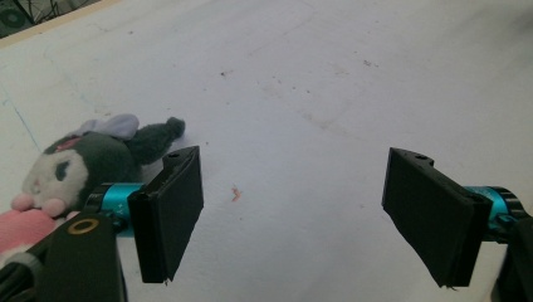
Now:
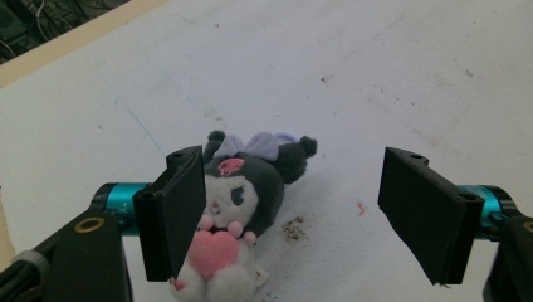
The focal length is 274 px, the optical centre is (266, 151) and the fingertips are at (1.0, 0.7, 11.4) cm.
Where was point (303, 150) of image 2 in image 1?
[166, 130]
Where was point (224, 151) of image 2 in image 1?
[74, 131]
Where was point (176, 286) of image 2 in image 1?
out of view
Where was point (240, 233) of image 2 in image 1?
[59, 212]
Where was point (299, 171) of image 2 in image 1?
[156, 150]
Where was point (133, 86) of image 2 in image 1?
[28, 87]
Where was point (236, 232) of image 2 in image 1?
[51, 211]
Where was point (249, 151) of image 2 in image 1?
[99, 130]
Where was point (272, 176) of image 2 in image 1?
[112, 151]
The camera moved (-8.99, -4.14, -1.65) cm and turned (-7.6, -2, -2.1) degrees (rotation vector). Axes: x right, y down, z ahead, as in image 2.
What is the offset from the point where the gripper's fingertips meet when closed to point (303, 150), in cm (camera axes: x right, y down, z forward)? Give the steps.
In image 1: (166, 130)
Lens distortion: small
Without the rotation = (166, 130) rotated by (7.6, 2, 2.1) degrees = (176, 90)
Shift in x = 176 − 303 = -127 px
Pixels from centre = 176 − 266 = -90 px
Depth = (focal length × move right − pixels from centre × move ahead) / shift = (274 × (-8.99) − (-90) × (-1.65)) / (-127) = (-2463.26 − 148.5) / (-127) = -2611.76 / (-127) = 20.6 cm
Right of the camera = (x − centre x) × depth / focal length = (303 − 266) × 20.6 / 274 = 2.8 cm
Down from the camera = (y − centre y) × depth / focal length = (150 − 151) × 20.6 / 274 = -0.1 cm
From the fingertips = (right, down, depth) − fingertips = (2.8, -0.1, 20.6) − (1.0, 0.7, 11.4) = (1.8, -0.8, 9.2) cm
Would closing now pinch that exact spot? no
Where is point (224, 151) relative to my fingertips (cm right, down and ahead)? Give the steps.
In image 1: (74, 131)
Lens distortion: small
Without the rotation = (74, 131) rotated by (7.6, 2, 2.1) degrees = (86, 88)
Shift in x = 86 − 224 = -138 px
Pixels from centre = 86 − 266 = -180 px
Depth = (focal length × move right − pixels from centre × move ahead) / shift = (274 × (-8.99) − (-180) × (-1.65)) / (-138) = (-2463.26 − 297) / (-138) = -2760.26 / (-138) = 20.0 cm
Right of the camera = (x − centre x) × depth / focal length = (224 − 266) × 20.0 / 274 = -3.1 cm
Down from the camera = (y − centre y) × depth / focal length = (151 − 151) × 20.0 / 274 = 0.0 cm
From the fingertips = (right, down, depth) − fingertips = (-3.1, 0.0, 20.0) − (1.0, 0.7, 11.4) = (-4.1, -0.7, 8.6) cm
Would closing now pinch that exact spot? no
